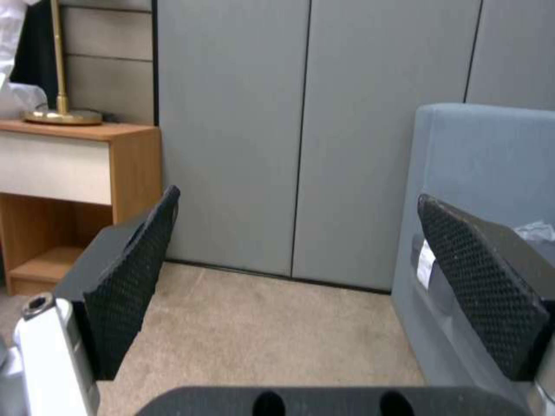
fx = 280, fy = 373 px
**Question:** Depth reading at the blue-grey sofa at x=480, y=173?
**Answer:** Maybe 31.4 in.

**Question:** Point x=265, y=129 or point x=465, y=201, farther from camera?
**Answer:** I think point x=265, y=129.

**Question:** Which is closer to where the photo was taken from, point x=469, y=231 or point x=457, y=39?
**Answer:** It's point x=469, y=231.

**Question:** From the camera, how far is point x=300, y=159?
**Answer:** 40.7 in, roughly.

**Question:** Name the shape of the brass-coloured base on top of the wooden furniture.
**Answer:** Round, like a disc.

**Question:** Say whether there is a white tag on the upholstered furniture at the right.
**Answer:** Yes, there is.

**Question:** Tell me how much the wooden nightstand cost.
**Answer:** I can't tell what the nightstand cost from a photo.

